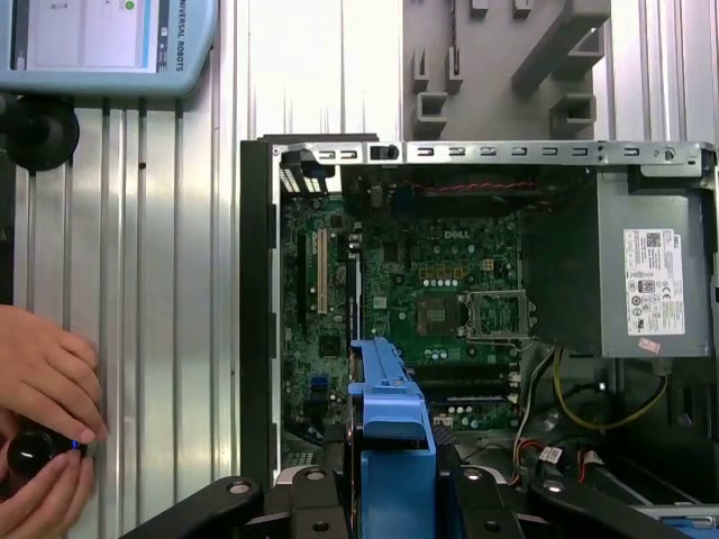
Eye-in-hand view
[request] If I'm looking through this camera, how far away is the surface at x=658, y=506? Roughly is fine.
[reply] The surface at x=658, y=506 has a depth from the camera of 12 inches.
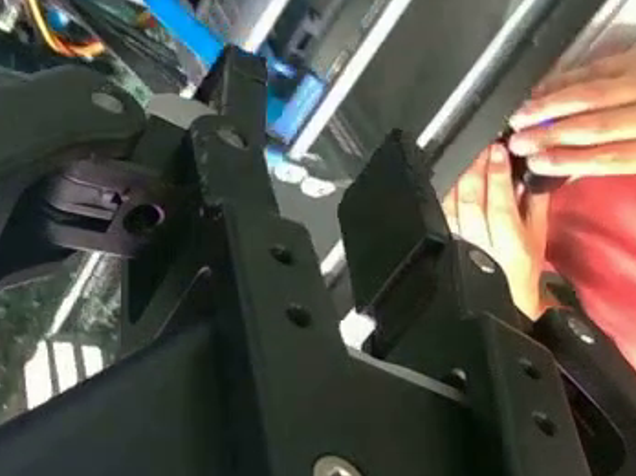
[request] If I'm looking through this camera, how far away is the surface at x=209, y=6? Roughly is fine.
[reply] The surface at x=209, y=6 has a depth from the camera of 11 inches.
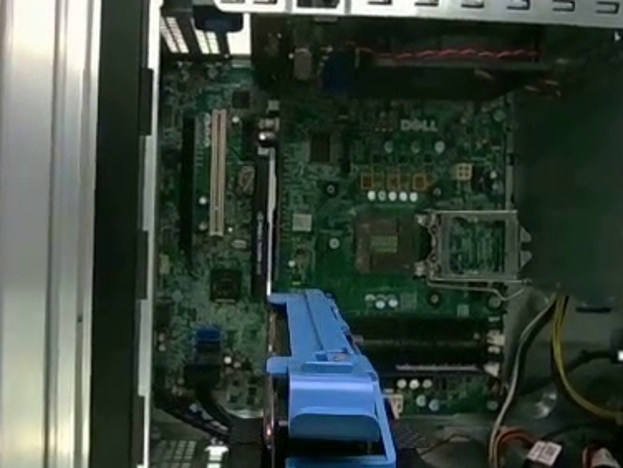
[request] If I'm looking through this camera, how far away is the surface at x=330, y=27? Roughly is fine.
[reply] The surface at x=330, y=27 has a depth from the camera of 13 inches.
